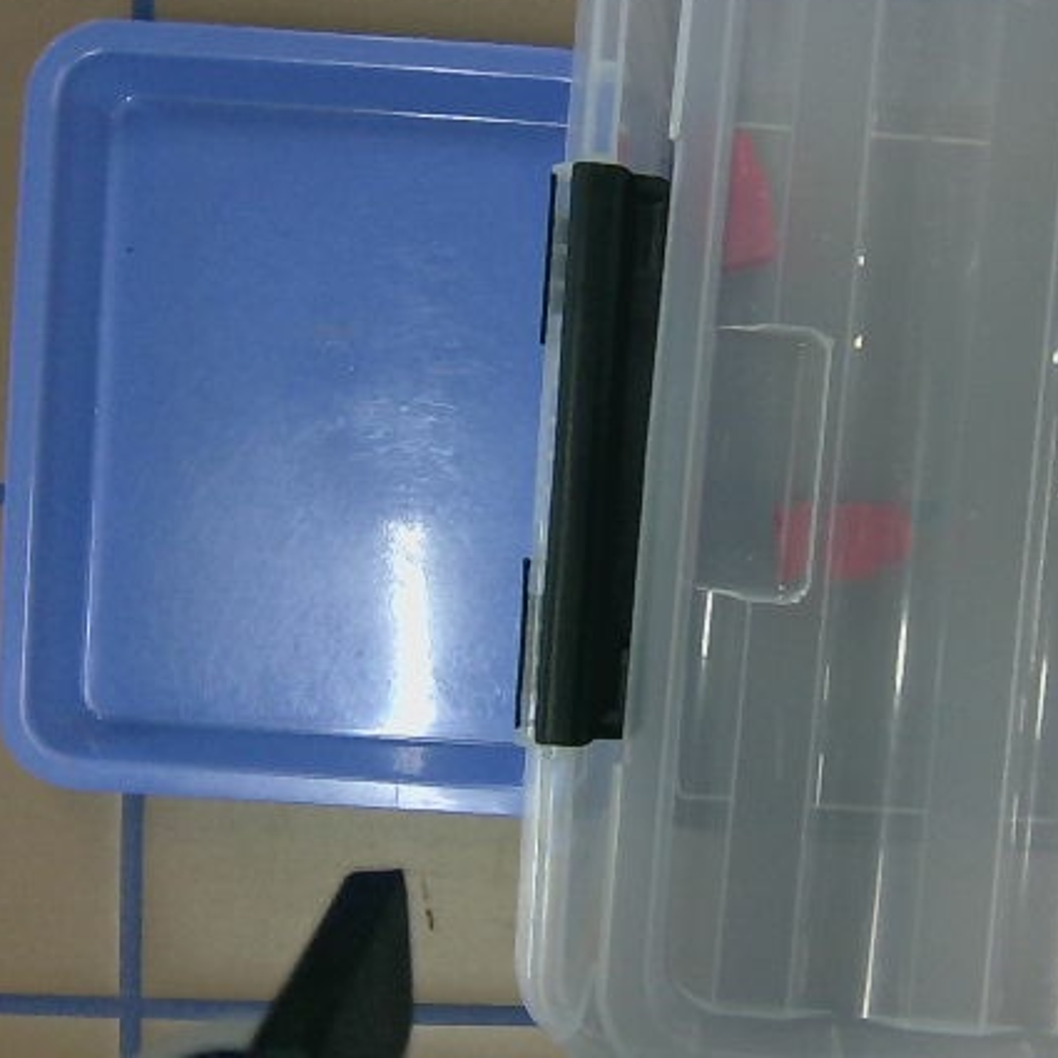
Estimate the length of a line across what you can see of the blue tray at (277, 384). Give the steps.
Physical size ≈ 33.2 cm
Opposite edges: (250, 796), (301, 33)
Size in pixels = sqrt((301 - 250)^2 + (796 - 33)^2) = 765 px
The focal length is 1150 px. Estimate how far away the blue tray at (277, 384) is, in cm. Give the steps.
Distance from the camera = focal length * physical size / size in pixels = 1150 * 33.2 / 765 = 49.9 cm
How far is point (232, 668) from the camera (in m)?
0.522
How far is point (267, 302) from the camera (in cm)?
52.0
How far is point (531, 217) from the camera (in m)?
0.521
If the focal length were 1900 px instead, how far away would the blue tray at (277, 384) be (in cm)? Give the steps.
Distance from the camera = focal length * physical size / size in pixels = 1900 * 33.2 / 765 = 82.5 cm
